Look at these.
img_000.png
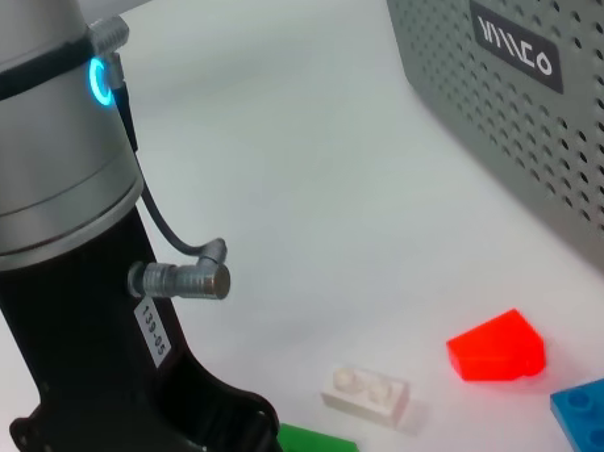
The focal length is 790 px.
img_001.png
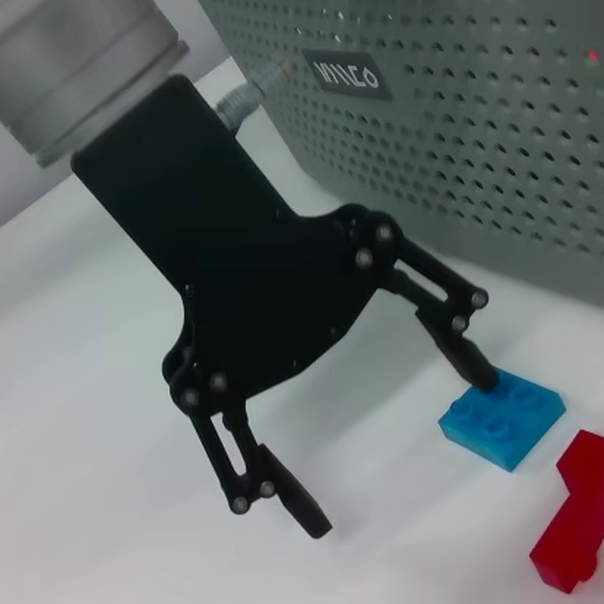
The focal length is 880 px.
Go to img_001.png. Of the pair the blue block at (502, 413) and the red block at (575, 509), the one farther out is the blue block.
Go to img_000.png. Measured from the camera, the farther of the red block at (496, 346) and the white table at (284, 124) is the white table.
